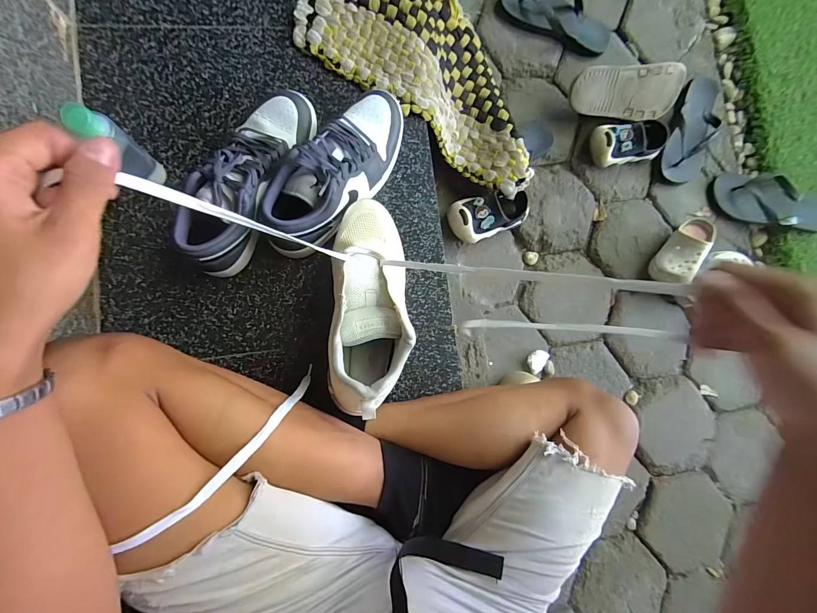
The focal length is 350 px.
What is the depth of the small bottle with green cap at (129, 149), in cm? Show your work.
Edge pixels: (62, 106), (165, 181)
Real size parallel to the image plane ~ 16.1 cm
Apparent size = sqrt((165 - 62)**2 + (181 - 106)**2) = 127 px
Depth = focal length * real size / apparent size = 350 * 16.1 / 127 = 44.4 cm
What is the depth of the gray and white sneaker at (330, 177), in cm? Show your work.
Edge pixels: (268, 226), (398, 102)
Real size parallel to the image plane ~ 25.7 cm
Apparent size = sqrt((398 - 268)**2 + (226 - 102)**2) = 180 px
Depth = focal length * real size / apparent size = 350 * 25.7 / 180 = 50.0 cm
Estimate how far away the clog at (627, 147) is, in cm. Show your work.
Edge pixels: (588, 148), (667, 135)
Real size parallel to the image plane ~ 17.7 cm
Apparent size = sqrt((667 - 588)**2 + (148 - 135)**2) = 80 px
Depth = focal length * real size / apparent size = 350 * 17.7 / 80 = 77.4 cm
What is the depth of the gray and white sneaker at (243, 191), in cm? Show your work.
Edge pixels: (295, 91), (202, 270)
Real size parallel to the image plane ~ 27.4 cm
Apparent size = sqrt((295 - 202)**2 + (270 - 91)**2) = 202 px
Depth = focal length * real size / apparent size = 350 * 27.4 / 202 = 47.5 cm
